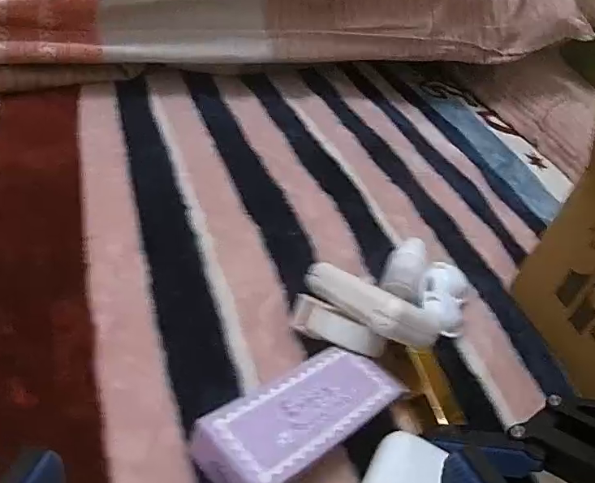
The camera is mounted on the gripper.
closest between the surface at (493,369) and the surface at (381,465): The surface at (381,465).
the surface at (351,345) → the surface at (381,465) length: 5.8 centimeters.
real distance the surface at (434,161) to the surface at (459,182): 3.5 centimeters.
